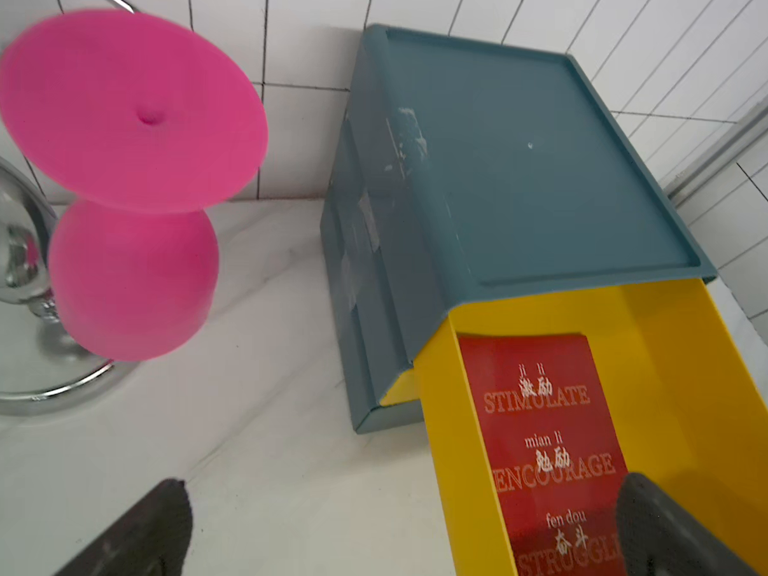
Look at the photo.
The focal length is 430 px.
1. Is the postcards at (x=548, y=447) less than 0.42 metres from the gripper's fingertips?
Yep.
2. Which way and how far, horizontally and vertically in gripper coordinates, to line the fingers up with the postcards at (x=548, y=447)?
0.089 metres to the right, 0.113 metres down.
